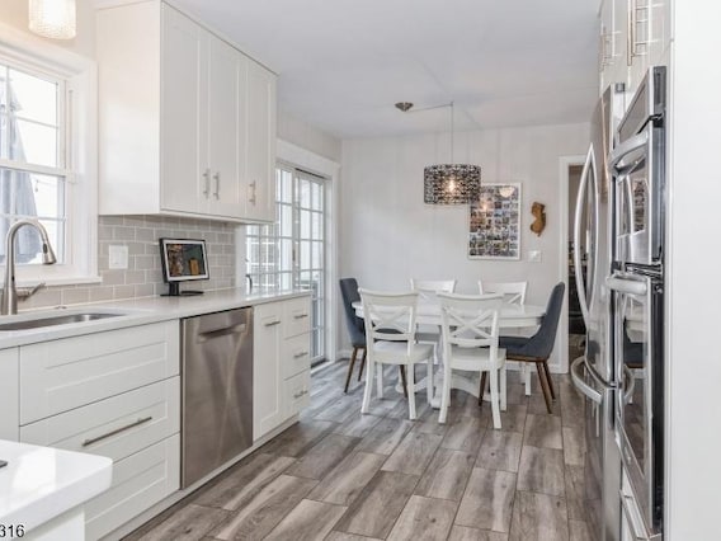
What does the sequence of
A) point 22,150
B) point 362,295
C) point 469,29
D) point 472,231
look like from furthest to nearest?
point 472,231
point 362,295
point 469,29
point 22,150

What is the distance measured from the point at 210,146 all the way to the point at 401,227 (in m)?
3.01

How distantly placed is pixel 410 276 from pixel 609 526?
12.9 ft

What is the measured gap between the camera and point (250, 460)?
2950mm

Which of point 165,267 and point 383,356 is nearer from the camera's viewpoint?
point 165,267

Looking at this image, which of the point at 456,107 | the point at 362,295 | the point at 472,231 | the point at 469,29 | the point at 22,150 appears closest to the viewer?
the point at 22,150

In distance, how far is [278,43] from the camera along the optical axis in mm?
3161

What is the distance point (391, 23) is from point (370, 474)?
7.75 feet

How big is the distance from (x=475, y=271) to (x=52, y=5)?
4.22 metres

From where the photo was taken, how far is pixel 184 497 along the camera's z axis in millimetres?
2484

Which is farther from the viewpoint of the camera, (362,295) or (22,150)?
(362,295)

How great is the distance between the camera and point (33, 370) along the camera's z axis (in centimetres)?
173

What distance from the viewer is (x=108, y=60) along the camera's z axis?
2.70 m

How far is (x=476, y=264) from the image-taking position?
5424mm

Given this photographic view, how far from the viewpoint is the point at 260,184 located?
351 cm

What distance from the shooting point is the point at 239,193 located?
10.8ft

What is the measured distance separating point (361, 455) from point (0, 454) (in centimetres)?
258

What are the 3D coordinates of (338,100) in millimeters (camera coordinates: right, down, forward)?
(-178, -1366, 4356)

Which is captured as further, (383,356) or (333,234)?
(333,234)

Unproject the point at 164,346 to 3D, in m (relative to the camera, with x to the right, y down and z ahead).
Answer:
(-0.83, 0.32, 2.30)

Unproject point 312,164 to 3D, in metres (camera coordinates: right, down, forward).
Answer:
(-0.46, -1.02, 5.19)

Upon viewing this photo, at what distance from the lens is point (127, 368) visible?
83.2 inches

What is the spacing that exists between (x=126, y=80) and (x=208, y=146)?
51 cm
